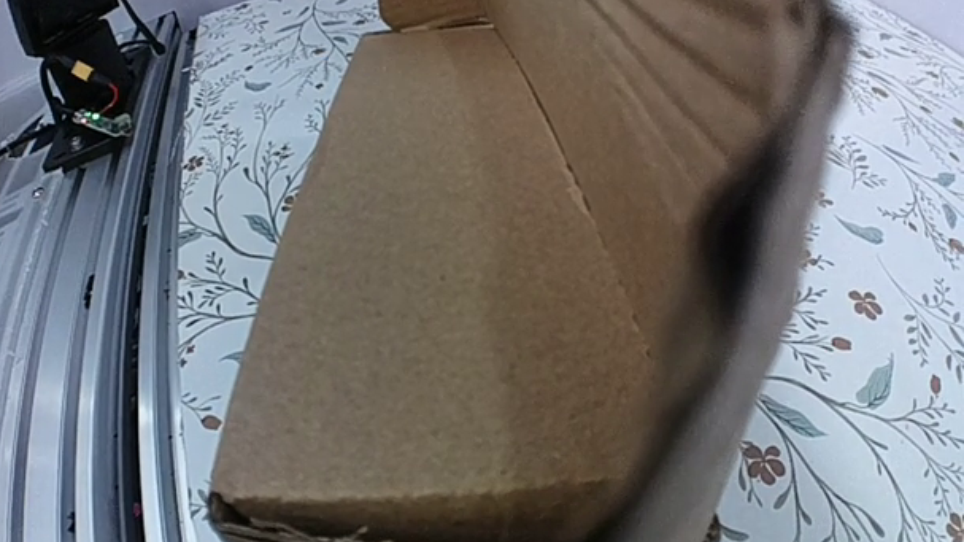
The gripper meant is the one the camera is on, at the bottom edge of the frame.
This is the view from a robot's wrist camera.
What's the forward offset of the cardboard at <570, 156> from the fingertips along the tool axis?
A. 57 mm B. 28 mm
B. 28 mm
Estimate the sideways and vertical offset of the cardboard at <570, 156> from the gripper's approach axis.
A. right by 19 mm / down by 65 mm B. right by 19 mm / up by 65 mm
B. right by 19 mm / up by 65 mm
